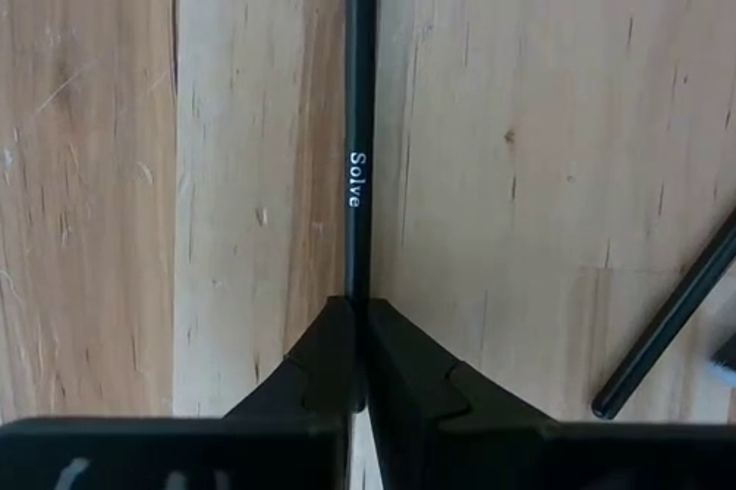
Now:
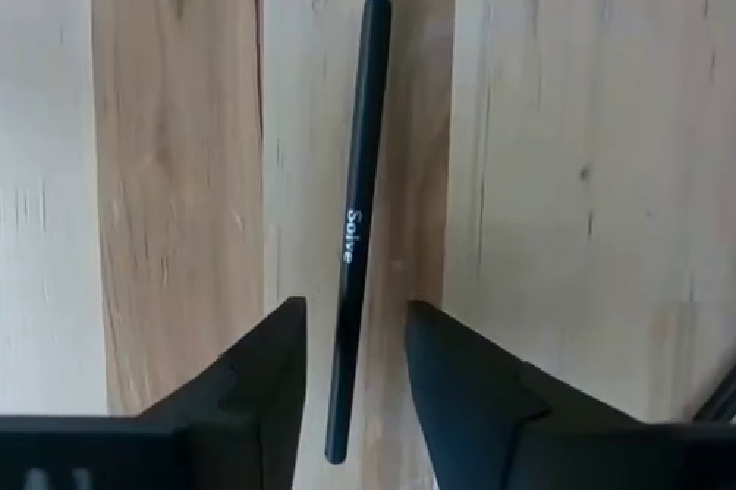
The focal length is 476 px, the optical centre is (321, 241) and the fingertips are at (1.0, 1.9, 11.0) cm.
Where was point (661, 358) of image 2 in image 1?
[579, 325]
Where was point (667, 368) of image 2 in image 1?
[583, 336]
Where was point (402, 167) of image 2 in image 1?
[327, 119]
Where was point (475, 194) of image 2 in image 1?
[401, 158]
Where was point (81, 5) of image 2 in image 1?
out of view
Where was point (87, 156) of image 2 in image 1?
out of view
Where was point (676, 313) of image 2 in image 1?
[593, 279]
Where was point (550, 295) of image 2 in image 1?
[475, 264]
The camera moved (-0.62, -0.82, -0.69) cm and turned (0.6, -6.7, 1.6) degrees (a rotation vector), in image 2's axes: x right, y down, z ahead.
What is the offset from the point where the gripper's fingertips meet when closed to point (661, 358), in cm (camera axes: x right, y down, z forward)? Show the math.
Same point in image 1: (579, 325)
Lens distortion: small
Without the rotation = (579, 325) rotated by (-0.6, 6.7, -1.6) degrees = (659, 328)
Shift in y = 328 - 358 = -30 px
Pixels from centre = 328 - 241 = 87 px
Depth = (focal length * move down - pixels from centre * move ahead) / shift = (476 * (-0.82) - 87 * (-0.69)) / (-30) = (-390.32 - (-60.03)) / (-30) = -330.29 / (-30) = 11.0 cm
Right of the camera: about 8.0 cm
Down from the camera: about 2.8 cm
From the fingertips = (right, down, depth) - fingertips = (8.0, 2.8, 11.0) - (1.0, 1.9, 11.0) = (7.0, 0.9, 0.0) cm
Between the fingers? no
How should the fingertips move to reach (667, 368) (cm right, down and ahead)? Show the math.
Same point in image 1: (583, 336)
Lens distortion: small
Without the rotation = (583, 336) rotated by (-0.6, 6.7, -1.6) degrees = (665, 340)
Shift in y = 340 - 368 = -28 px
Pixels from centre = 340 - 241 = 99 px
Depth = (focal length * move down - pixels from centre * move ahead) / shift = (476 * (-0.82) - 99 * (-0.69)) / (-28) = (-390.32 - (-68.31)) / (-28) = -322.01 / (-28) = 11.5 cm
Right of the camera = (x - centre x) * depth / focal length = (667 - 321) * 11.5 / 476 = 8.4 cm
Down from the camera = (y - centre y) * depth / focal length = (368 - 241) * 11.5 / 476 = 3.1 cm
From the fingertips = (right, down, depth) - fingertips = (8.4, 3.1, 11.5) - (1.0, 1.9, 11.0) = (7.4, 1.2, 0.5) cm
Between the fingers? no
